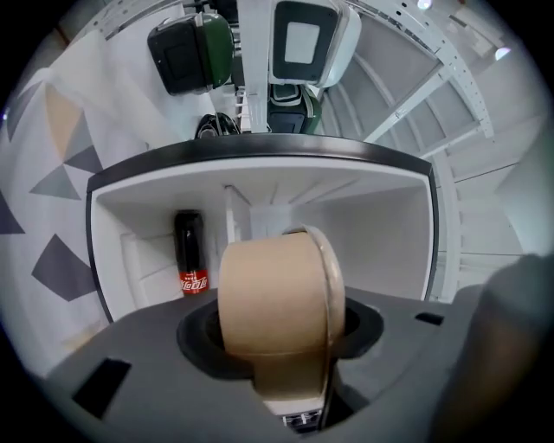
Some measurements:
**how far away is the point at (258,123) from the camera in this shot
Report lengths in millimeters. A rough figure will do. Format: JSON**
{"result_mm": 341}

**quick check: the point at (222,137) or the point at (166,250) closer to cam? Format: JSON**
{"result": "point at (222,137)"}

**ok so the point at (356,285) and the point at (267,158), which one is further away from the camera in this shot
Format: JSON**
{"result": "point at (356,285)"}

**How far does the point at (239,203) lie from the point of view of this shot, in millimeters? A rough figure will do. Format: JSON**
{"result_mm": 152}

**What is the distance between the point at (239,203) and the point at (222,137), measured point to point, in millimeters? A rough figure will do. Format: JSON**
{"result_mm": 80}

